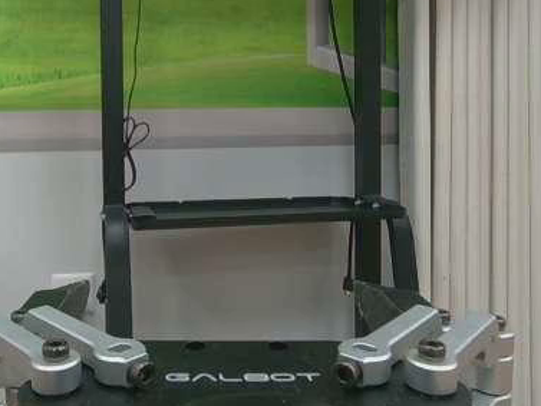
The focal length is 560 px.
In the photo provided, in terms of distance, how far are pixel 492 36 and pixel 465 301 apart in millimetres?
547

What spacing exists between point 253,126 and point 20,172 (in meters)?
0.50

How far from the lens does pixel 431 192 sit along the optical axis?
3.981 feet

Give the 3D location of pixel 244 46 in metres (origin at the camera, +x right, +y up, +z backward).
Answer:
(-0.056, 0.337, -1.193)

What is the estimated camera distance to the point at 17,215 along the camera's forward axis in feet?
3.61

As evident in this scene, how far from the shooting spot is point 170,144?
117.4cm

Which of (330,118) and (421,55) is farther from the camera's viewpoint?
(330,118)

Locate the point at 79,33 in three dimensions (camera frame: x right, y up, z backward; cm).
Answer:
(-39.1, 34.8, -109.3)

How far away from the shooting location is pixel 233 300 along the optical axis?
1249mm

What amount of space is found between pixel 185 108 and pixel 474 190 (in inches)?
24.42

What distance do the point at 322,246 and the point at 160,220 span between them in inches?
19.60

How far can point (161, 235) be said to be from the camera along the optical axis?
1187 mm

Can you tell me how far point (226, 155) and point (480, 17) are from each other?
0.59 metres

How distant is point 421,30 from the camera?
1166 mm

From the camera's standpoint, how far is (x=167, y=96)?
45.64 inches

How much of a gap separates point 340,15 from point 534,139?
0.48m

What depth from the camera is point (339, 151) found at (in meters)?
1.28

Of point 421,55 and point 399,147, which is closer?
point 421,55

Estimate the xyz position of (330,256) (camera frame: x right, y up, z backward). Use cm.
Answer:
(13.1, -11.7, -130.1)

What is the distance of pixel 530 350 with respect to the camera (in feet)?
4.21
